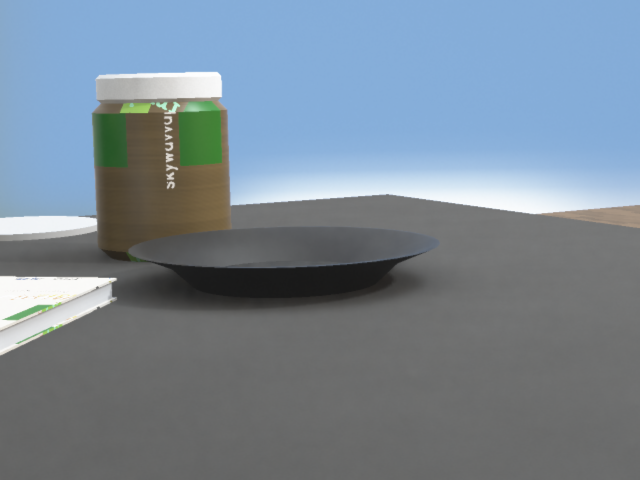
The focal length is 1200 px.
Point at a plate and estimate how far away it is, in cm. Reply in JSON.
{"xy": [283, 254], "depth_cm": 60.3}
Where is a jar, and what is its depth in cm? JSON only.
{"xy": [159, 158], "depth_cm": 62.0}
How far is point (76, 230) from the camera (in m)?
0.759
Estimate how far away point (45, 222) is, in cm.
79.9
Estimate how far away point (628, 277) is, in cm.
55.0
